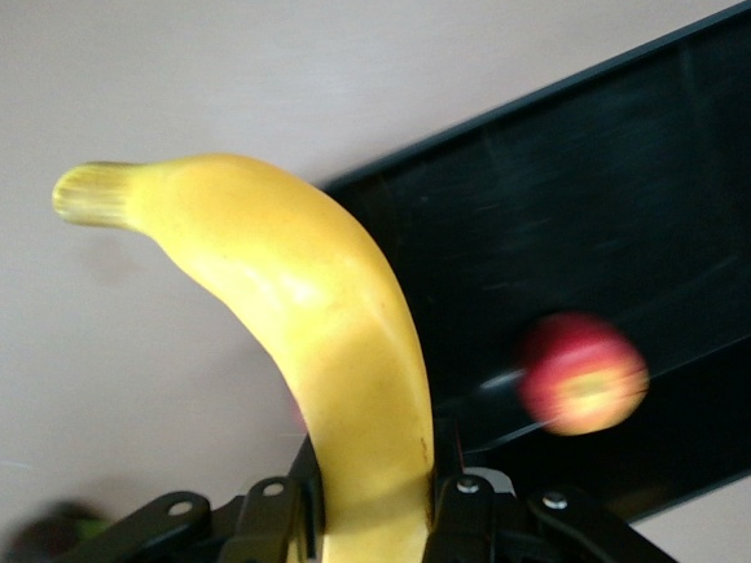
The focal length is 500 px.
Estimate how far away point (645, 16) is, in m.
0.303
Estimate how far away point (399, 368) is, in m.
0.123
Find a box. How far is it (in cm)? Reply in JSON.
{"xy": [619, 201], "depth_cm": 33.0}
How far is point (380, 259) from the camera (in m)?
0.129
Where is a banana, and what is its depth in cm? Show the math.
Location: (323, 330)
Edges: (165, 160), (427, 506)
Apparent size = √((427 − 165)² + (506 − 160)²) = 434 px
Real size ≈ 11.3 cm
Distance from the camera = focal length × real size ÷ apparent size = 500 × 11.3 ÷ 434 = 13.0 cm
